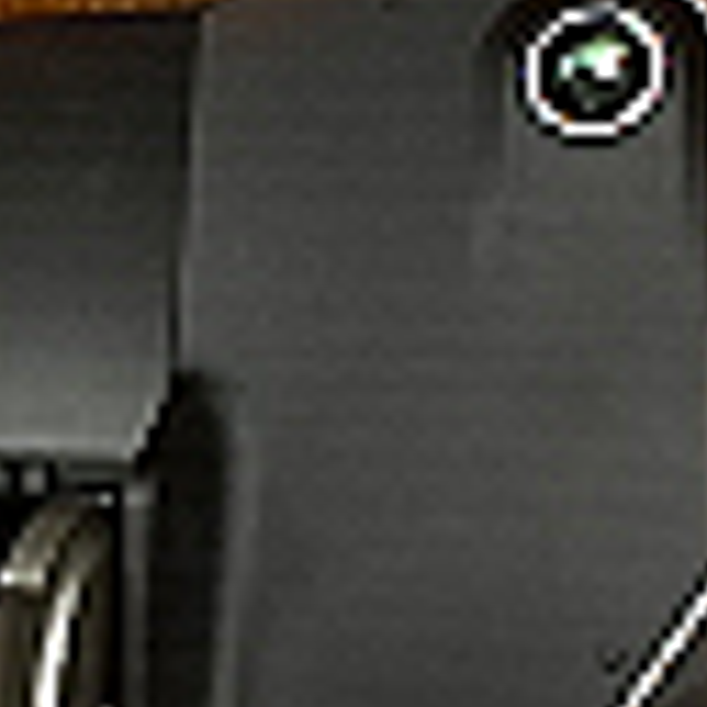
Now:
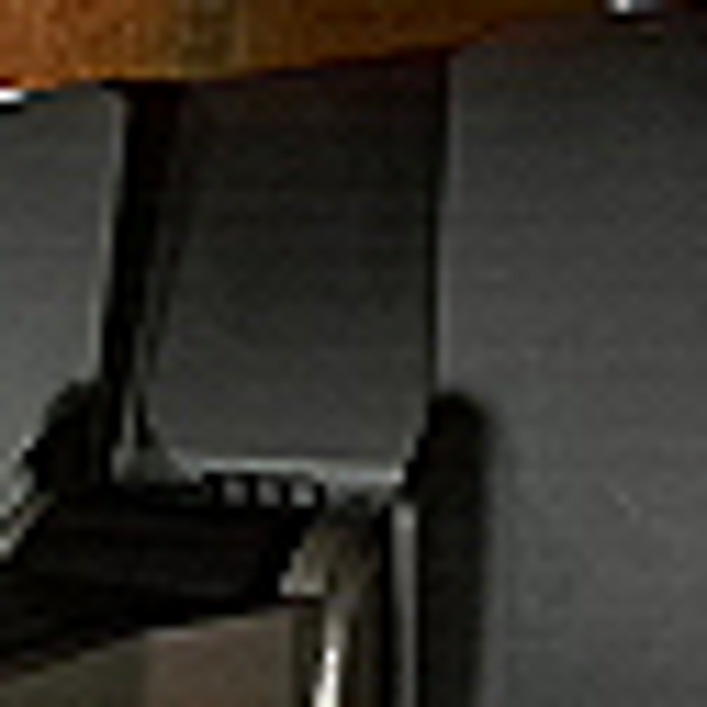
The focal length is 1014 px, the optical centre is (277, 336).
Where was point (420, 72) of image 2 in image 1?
[172, 29]
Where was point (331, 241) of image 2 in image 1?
[71, 205]
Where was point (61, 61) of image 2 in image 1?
out of view
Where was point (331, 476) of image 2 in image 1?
[61, 457]
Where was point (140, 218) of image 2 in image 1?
out of view
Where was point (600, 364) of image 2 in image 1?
[340, 341]
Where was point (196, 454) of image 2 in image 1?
out of view
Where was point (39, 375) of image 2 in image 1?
out of view
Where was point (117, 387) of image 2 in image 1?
out of view
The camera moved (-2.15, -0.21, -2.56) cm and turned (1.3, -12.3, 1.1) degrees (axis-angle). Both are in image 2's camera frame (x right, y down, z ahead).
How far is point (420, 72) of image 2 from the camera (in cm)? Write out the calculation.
In image 1: (172, 29)
Lens distortion: small
Corrected for the turn = (172, 29) rotated by (-1.3, 12.3, -1.1) degrees = (385, 54)
Shift in x = 385 - 420 = -35 px
Pixels from centre = 385 - 277 = 108 px
Depth = (focal length * move right - pixels from centre * move ahead) / shift = (1014 * (-2.15) - 108 * (-2.56)) / (-35) = (-2180.1 - (-276.48)) / (-35) = -1903.62 / (-35) = 54.4 cm
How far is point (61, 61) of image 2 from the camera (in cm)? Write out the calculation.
In image 1: out of view, so can't triangulate
Depth: about 93.8 cm
